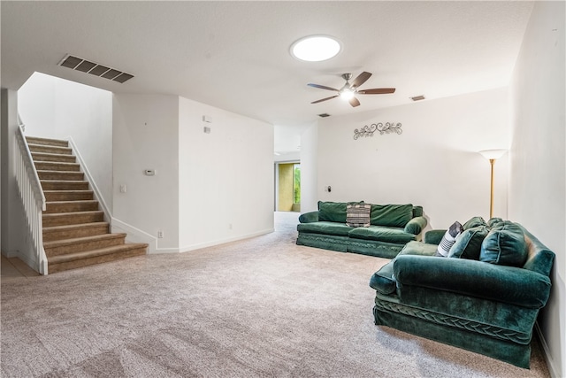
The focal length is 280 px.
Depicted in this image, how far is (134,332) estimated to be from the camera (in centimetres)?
211

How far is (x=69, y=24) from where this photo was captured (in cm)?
256

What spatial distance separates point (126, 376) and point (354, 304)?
6.02 feet

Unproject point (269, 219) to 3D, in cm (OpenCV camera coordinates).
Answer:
(-33, 74, 670)

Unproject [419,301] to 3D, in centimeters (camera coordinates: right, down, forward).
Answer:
(97, 80, 201)

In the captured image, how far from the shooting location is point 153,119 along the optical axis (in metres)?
4.66

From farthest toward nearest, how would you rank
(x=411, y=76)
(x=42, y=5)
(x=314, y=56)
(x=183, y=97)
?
(x=183, y=97)
(x=411, y=76)
(x=314, y=56)
(x=42, y=5)

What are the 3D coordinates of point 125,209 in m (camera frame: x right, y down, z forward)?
(-2.60, 0.34, 4.64)

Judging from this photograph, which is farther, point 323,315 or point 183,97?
point 183,97

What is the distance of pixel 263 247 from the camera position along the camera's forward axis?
16.6 feet

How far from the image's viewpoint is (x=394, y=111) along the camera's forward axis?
5262 mm

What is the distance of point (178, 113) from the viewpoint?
4.69 meters

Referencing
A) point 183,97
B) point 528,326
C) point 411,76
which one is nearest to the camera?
point 528,326

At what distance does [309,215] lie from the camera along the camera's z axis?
540 cm

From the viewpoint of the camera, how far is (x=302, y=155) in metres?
7.28

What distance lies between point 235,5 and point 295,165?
33.7ft

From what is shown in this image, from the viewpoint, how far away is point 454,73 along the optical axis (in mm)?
3748

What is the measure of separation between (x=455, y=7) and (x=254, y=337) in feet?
10.1

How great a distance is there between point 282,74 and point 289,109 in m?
1.71

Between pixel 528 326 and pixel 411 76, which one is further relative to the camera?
pixel 411 76

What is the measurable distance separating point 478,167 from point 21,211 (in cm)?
695

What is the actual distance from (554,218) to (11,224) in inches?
255
